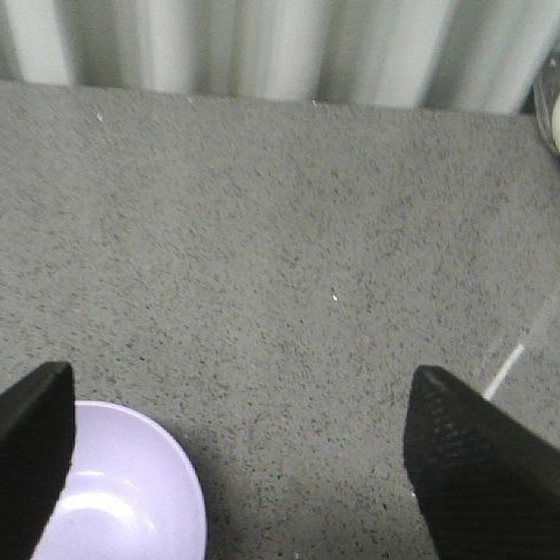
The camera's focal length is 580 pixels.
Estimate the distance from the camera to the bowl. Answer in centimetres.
32.0 cm
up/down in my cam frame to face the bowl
Down
